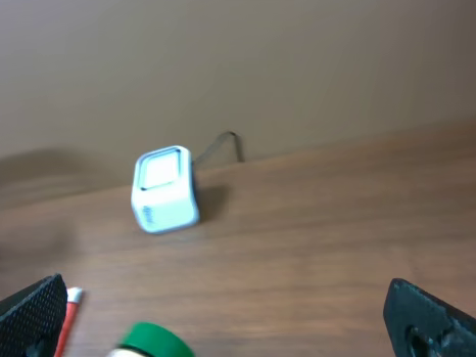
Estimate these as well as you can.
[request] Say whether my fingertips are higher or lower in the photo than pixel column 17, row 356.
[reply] higher
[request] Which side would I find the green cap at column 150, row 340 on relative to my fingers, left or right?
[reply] left
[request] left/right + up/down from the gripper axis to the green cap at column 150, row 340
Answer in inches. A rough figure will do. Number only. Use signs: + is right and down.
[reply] [-2, 6]
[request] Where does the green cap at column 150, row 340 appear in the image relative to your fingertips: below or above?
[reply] below
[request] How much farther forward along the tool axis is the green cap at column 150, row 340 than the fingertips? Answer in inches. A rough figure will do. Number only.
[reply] 4
